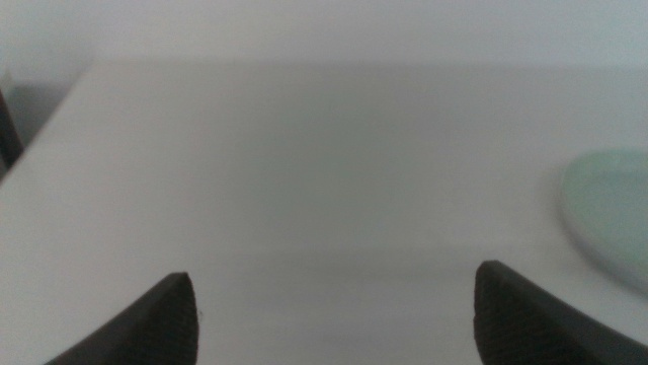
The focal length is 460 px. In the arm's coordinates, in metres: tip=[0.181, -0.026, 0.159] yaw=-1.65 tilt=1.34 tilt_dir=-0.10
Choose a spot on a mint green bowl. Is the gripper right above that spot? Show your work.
Mint green bowl: at (603, 199)
Where the gripper would land: below the image
Error right in the image ≈ 0.250 m
Error up in the image ≈ 0.234 m
Image right, in the arm's axes = (cos(yaw), sin(yaw)) = (cos(-1.65), sin(-1.65)) = (-0.079, -0.997)
Image up, in the arm's axes = (-sin(yaw), cos(yaw)) = (0.997, -0.079)
Move = error right * image right + error up * image up = 0.250 * (-0.079, -0.997) + 0.234 * (0.997, -0.079) = (0.214, -0.268) m
Goal = tip + move = (0.181, -0.026) + (0.214, -0.268) = (0.395, -0.294) m
Distance to move = sqrt(0.214^2 + (-0.268)^2) = 0.343 m
Lined up (within 0.02 m)? 0.343 >= 0.02, so no
